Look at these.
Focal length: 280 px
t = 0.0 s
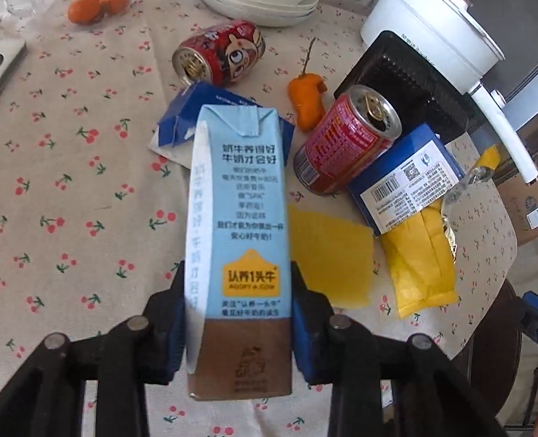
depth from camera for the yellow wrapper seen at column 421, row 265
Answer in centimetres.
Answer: 19.3 cm
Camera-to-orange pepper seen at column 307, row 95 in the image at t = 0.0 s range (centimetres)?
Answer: 24.5 cm
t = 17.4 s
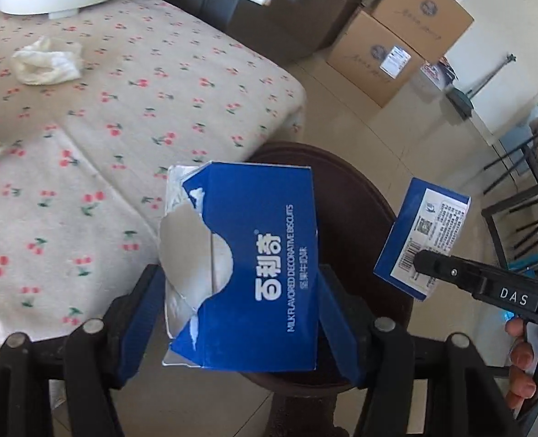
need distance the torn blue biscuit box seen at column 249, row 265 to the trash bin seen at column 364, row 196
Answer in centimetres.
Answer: 26.1 cm
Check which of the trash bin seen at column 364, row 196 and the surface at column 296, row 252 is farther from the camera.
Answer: The trash bin seen at column 364, row 196
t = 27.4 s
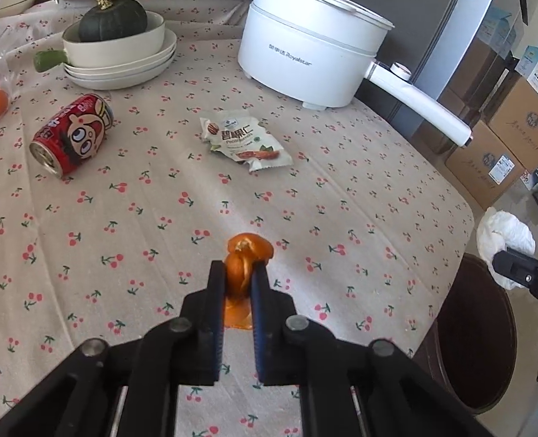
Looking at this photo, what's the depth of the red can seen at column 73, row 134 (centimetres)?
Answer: 20.4 cm
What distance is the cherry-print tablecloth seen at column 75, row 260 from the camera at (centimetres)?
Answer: 18.4 cm
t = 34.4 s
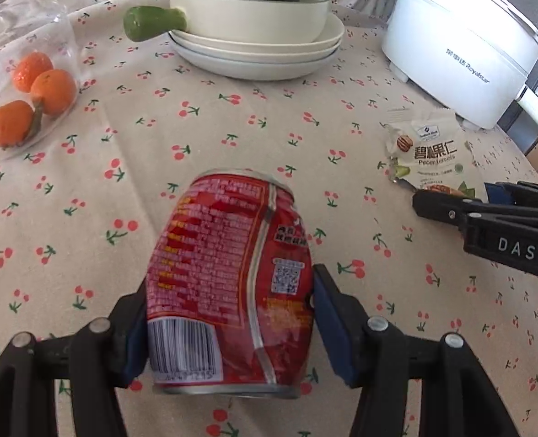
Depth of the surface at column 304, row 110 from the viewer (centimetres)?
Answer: 21.9 cm
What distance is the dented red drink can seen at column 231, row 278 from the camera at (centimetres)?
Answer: 8.9 cm
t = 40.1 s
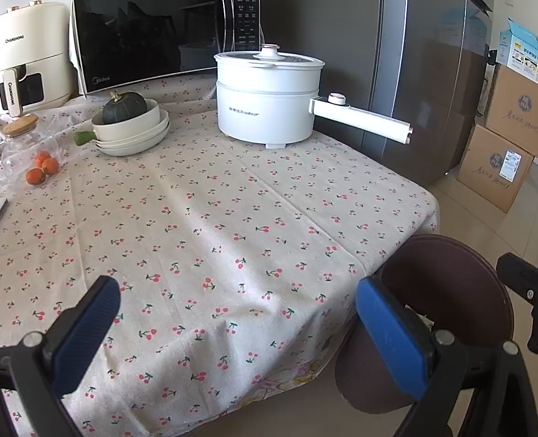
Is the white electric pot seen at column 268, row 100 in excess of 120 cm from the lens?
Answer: No
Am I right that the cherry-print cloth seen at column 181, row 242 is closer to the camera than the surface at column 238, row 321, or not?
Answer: No
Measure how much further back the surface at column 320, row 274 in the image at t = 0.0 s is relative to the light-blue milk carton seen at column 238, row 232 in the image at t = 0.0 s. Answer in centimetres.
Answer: 8.1 cm
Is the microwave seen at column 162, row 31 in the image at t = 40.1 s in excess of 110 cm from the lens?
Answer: No
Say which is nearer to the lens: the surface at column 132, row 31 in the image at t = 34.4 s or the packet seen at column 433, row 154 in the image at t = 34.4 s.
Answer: The surface at column 132, row 31 in the image at t = 34.4 s
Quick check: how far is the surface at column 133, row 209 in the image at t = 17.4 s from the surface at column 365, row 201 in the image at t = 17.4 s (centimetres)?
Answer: 27.3 cm
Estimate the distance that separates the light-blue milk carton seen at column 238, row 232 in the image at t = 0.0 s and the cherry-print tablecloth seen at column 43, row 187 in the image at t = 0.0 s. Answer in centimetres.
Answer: 15.7 cm
